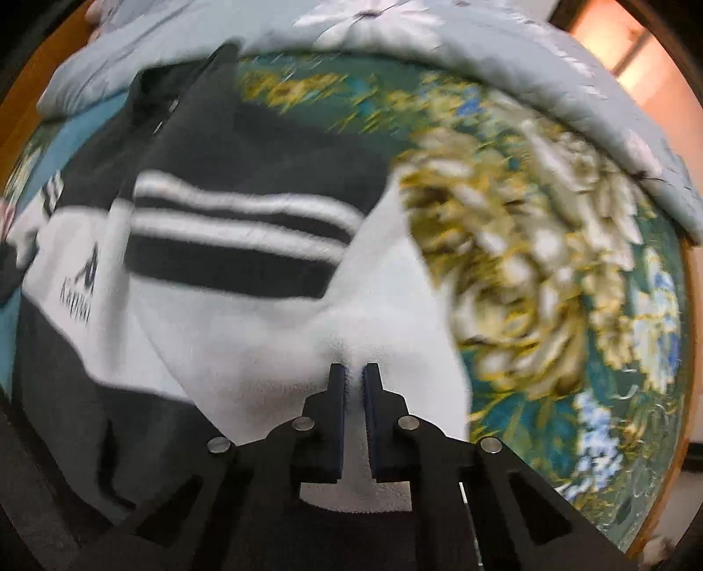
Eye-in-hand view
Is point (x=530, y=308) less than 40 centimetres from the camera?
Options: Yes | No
Yes
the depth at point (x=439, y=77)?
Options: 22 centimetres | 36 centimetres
22 centimetres
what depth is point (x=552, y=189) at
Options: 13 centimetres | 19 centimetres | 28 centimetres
19 centimetres
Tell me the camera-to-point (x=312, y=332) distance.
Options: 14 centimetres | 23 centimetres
14 centimetres
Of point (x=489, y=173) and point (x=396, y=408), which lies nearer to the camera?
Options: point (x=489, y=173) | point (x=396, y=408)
point (x=396, y=408)
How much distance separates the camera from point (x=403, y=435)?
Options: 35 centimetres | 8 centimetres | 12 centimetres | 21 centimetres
8 centimetres
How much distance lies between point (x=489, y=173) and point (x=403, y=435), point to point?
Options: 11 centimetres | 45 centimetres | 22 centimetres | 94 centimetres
22 centimetres
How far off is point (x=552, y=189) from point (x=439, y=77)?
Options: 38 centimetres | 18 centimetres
18 centimetres
